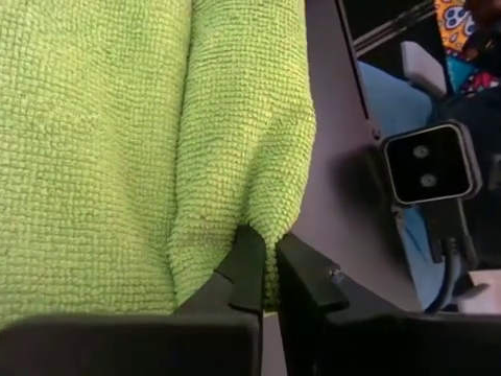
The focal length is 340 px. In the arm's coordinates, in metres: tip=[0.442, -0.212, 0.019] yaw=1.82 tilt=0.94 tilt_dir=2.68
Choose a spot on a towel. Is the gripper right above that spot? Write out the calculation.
Towel: at (54, 157)
Going straight down, the gripper lands at: (226, 255)
Error right in the image ≈ -0.061 m
Error up in the image ≈ 0.022 m
Image right, in the arm's axes = (cos(yaw), sin(yaw)) = (cos(1.82), sin(1.82)) = (-0.247, 0.969)
Image up, in the arm's axes = (-sin(yaw), cos(yaw)) = (-0.969, -0.247)
Move = error right * image right + error up * image up = -0.061 * (-0.247, 0.969) + 0.022 * (-0.969, -0.247) = (-0.006, -0.065) m
Goal = tip + move = (0.442, -0.212) + (-0.006, -0.065) = (0.436, -0.277) m
Length of the move = sqrt((-0.006)^2 + (-0.065)^2) = 0.065 m
Lined up (within 0.02 m)? 0.065 >= 0.02, so no
